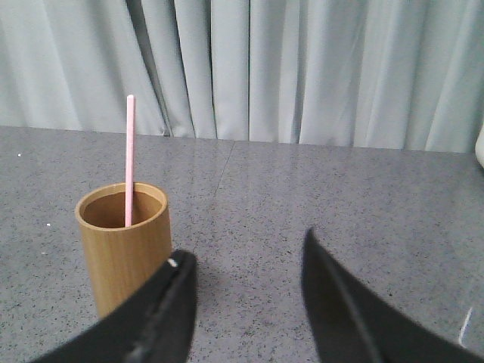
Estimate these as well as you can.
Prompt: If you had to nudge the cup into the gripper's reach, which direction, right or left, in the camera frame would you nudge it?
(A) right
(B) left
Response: (A)

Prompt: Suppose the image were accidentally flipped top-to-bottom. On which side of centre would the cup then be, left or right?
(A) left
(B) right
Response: (A)

